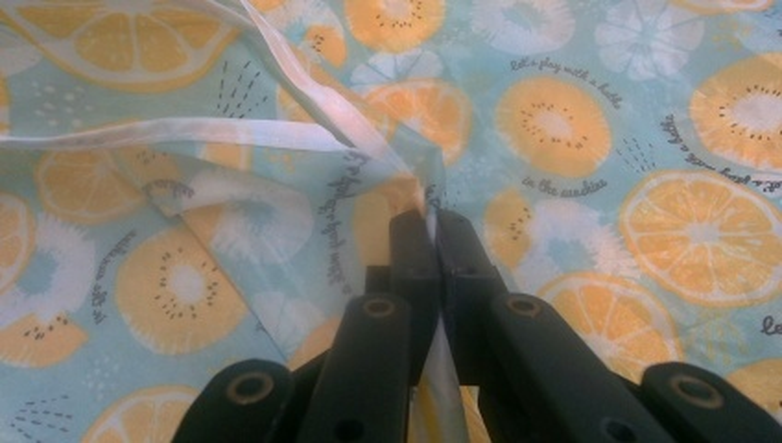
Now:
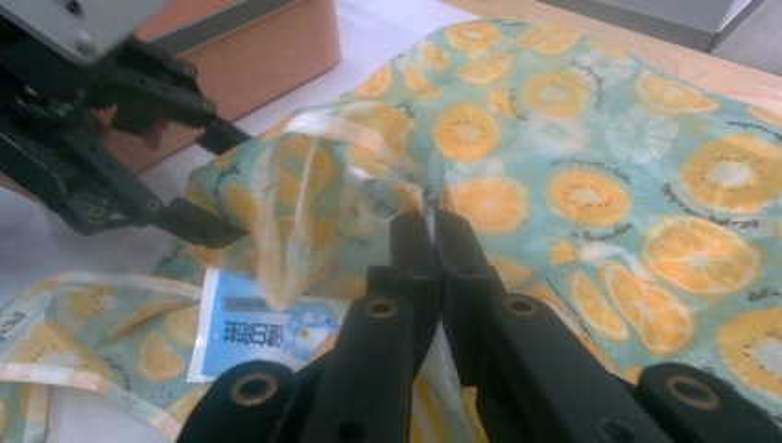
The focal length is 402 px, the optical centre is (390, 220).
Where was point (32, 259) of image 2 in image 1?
out of view
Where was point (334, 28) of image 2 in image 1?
out of view
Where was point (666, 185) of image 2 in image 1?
[669, 117]
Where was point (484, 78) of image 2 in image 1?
out of view
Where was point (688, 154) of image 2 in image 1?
[710, 72]
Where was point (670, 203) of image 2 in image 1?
[669, 146]
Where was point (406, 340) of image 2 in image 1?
on the gripper
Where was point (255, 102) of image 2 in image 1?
out of view
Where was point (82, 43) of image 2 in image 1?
out of view
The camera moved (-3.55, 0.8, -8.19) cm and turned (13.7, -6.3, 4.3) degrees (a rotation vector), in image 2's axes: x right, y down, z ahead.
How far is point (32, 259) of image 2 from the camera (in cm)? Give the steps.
In image 1: out of view, so can't triangulate
Estimated depth ≈ 26.4 cm
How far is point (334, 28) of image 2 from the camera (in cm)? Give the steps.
In image 1: out of view, so can't triangulate
Estimated depth ≈ 34.0 cm
